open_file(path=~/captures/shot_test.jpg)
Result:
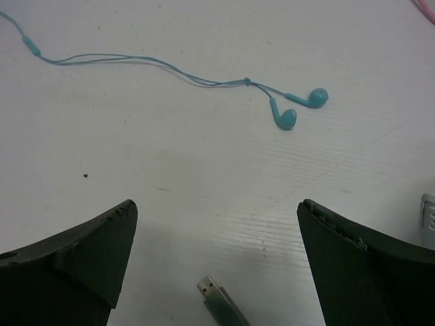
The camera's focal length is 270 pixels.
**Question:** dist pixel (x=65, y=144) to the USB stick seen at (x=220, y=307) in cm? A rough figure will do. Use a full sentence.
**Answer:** The estimated distance from the USB stick seen at (x=220, y=307) to pixel (x=65, y=144) is 20 cm.

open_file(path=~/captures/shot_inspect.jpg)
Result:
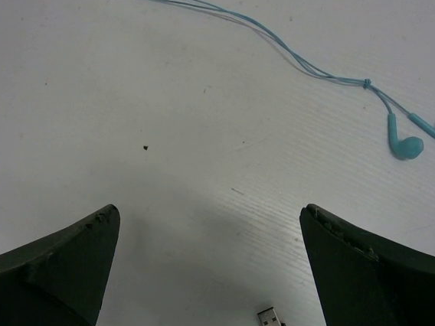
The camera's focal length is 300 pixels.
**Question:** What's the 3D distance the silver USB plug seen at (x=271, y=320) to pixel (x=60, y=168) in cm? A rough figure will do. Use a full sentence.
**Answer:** The straight-line distance between the silver USB plug seen at (x=271, y=320) and pixel (x=60, y=168) is 19 cm.

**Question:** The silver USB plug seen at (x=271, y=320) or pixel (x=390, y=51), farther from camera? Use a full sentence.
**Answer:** As for the silver USB plug seen at (x=271, y=320) and pixel (x=390, y=51), the farther away is pixel (x=390, y=51).

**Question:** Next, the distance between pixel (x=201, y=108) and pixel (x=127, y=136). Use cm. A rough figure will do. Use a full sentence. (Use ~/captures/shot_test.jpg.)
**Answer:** The real-world distance between pixel (x=201, y=108) and pixel (x=127, y=136) is approximately 7 cm.

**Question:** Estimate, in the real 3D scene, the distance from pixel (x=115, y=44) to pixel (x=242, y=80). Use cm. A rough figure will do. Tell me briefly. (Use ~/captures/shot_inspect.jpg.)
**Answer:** The straight-line distance between pixel (x=115, y=44) and pixel (x=242, y=80) is 11 cm.

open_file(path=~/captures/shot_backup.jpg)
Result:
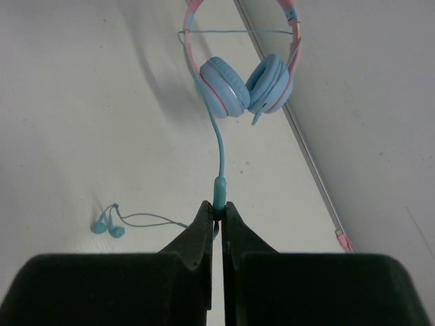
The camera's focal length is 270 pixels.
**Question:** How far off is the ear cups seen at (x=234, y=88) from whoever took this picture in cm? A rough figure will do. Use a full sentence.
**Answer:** The camera sees the ear cups seen at (x=234, y=88) at a depth of 36 cm.

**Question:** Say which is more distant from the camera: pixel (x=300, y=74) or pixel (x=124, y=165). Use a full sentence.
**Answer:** Ranking pixel (x=300, y=74) and pixel (x=124, y=165) by depth, the farther comes out as pixel (x=300, y=74).

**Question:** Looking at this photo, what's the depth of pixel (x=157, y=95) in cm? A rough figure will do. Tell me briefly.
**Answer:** The range from the camera to pixel (x=157, y=95) is 46 cm.

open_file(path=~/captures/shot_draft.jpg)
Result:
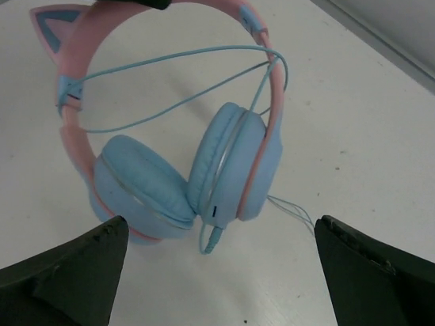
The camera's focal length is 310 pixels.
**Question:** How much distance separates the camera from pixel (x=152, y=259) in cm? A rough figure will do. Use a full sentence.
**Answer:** From the viewpoint of this photo, pixel (x=152, y=259) is 36 cm away.

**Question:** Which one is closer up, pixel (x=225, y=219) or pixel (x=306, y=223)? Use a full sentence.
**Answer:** Between pixel (x=225, y=219) and pixel (x=306, y=223), the one that comes first in depth is pixel (x=225, y=219).

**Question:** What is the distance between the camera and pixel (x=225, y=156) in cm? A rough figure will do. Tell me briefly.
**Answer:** The range from the camera to pixel (x=225, y=156) is 20 cm.

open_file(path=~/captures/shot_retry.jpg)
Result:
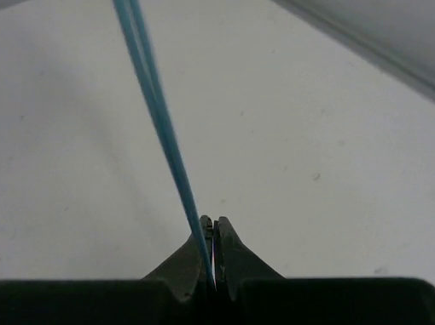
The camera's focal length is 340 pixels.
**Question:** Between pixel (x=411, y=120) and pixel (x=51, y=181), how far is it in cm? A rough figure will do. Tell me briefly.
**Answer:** The distance from pixel (x=51, y=181) to pixel (x=411, y=120) is 34 cm.

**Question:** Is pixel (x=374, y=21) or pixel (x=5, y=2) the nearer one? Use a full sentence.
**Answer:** Of pixel (x=374, y=21) and pixel (x=5, y=2), the camera is closer to pixel (x=374, y=21).

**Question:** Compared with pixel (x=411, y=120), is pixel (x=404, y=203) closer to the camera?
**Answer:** Yes

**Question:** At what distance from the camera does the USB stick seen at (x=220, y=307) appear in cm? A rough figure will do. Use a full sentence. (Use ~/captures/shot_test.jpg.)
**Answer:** The range from the camera to the USB stick seen at (x=220, y=307) is 19 cm.

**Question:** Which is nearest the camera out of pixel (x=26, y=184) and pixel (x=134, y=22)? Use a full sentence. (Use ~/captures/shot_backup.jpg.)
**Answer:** Looking at pixel (x=26, y=184) and pixel (x=134, y=22), the camera sits closer to pixel (x=26, y=184).

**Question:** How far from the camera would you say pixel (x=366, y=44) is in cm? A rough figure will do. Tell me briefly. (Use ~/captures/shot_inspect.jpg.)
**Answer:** The camera is separated from pixel (x=366, y=44) by 24 cm.

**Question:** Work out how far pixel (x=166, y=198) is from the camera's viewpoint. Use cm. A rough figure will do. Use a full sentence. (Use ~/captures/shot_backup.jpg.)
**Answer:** Relative to the camera, pixel (x=166, y=198) sits at a depth of 42 cm.

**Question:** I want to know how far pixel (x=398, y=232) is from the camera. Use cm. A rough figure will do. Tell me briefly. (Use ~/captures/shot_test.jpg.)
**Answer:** The depth of pixel (x=398, y=232) is 20 cm.

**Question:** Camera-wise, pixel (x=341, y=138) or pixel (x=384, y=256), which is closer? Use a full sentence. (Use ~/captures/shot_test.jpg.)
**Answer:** From the camera's viewpoint, the closer of pixel (x=341, y=138) and pixel (x=384, y=256) is pixel (x=384, y=256).

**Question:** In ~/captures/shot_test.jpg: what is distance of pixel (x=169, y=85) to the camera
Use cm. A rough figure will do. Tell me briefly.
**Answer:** Measured from the camera, pixel (x=169, y=85) is 27 cm away.

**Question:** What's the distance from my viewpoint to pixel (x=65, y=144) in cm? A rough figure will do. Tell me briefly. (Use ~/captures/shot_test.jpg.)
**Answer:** The distance between the lens and pixel (x=65, y=144) is 26 cm.

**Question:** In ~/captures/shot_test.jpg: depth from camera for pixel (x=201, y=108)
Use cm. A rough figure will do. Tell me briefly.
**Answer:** From the lens, pixel (x=201, y=108) is about 25 cm away.

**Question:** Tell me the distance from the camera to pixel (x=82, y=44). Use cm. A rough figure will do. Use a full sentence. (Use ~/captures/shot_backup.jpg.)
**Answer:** Relative to the camera, pixel (x=82, y=44) sits at a depth of 41 cm.

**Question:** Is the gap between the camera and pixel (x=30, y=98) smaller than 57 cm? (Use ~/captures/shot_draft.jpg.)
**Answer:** Yes

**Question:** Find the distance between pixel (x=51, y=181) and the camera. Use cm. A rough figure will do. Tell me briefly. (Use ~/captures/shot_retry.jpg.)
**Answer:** Pixel (x=51, y=181) lies at roughly 29 cm from the camera.

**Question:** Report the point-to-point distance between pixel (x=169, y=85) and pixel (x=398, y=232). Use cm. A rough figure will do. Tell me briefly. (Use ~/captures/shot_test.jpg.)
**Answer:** The distance from pixel (x=169, y=85) to pixel (x=398, y=232) is 24 cm.

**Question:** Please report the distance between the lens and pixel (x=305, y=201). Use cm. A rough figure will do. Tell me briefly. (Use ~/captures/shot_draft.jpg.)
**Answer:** The distance from the camera to pixel (x=305, y=201) is 39 cm.

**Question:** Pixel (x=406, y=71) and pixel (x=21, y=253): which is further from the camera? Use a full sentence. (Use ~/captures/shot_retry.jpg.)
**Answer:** Of pixel (x=406, y=71) and pixel (x=21, y=253), the more distant from the viewpoint is pixel (x=406, y=71).

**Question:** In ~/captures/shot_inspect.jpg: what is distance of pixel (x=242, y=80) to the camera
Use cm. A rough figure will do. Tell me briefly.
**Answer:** The picture puts pixel (x=242, y=80) at a depth of 24 cm.

